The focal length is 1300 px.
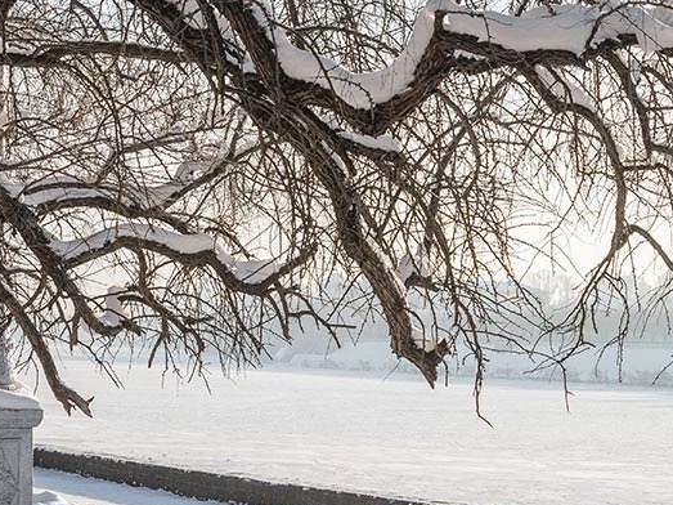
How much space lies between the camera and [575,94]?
6.09 metres

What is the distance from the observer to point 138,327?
8.48 metres

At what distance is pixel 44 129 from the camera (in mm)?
9752

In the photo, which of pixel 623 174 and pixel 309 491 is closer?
pixel 623 174

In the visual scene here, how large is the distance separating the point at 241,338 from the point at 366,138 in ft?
8.61

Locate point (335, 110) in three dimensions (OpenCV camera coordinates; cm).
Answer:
(-1, -67, 613)

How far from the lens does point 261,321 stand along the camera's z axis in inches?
309

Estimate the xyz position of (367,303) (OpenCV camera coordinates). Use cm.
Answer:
(17, 29, 732)

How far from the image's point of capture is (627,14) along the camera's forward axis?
5.66 m

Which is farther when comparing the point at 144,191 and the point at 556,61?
the point at 144,191

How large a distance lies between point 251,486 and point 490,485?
707 cm

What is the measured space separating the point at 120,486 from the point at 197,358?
8.53 metres

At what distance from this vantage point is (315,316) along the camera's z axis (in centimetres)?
721

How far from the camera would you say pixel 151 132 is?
905 centimetres

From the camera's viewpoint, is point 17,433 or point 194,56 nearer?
point 194,56

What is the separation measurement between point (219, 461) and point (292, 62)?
16.9 m

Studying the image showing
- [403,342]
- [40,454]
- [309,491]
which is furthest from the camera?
[40,454]

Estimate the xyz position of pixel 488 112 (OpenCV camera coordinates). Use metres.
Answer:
(0.74, -0.69, 6.40)

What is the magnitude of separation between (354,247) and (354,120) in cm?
68

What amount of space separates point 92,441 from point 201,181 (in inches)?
701

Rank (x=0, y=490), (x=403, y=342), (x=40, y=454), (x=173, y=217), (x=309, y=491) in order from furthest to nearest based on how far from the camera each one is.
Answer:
(x=40, y=454)
(x=309, y=491)
(x=0, y=490)
(x=173, y=217)
(x=403, y=342)

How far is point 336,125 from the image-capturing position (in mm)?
6335

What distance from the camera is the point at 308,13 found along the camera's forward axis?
7282 millimetres
